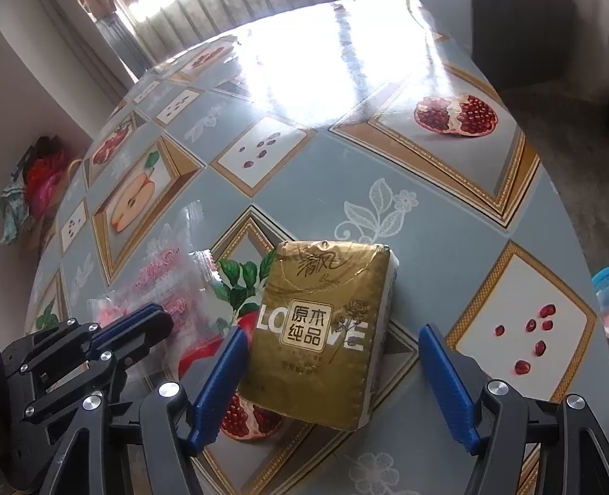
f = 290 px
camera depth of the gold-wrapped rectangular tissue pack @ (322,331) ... 10.6 centimeters.
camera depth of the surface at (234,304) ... 15.9 centimeters.
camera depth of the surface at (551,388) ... 8.3 centimeters.
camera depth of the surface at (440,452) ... 9.2 centimeters.
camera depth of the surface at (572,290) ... 9.7 centimeters.
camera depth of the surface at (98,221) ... 26.4 centimeters.
